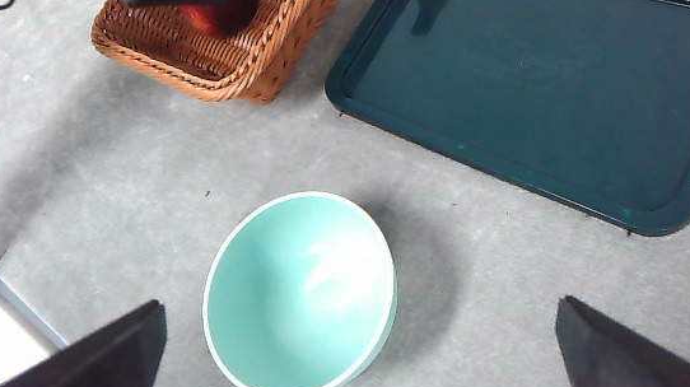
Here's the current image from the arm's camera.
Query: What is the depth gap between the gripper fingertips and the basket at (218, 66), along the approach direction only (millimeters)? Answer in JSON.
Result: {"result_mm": 392}
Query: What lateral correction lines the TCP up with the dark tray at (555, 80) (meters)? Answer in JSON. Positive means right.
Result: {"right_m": 0.13}
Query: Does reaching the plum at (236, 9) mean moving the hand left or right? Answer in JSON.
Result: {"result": "left"}
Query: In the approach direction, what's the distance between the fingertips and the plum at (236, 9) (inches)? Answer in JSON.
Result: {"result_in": 16}
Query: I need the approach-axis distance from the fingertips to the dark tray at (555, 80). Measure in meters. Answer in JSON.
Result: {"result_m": 0.27}
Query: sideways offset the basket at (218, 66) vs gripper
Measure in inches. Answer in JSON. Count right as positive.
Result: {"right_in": -5}
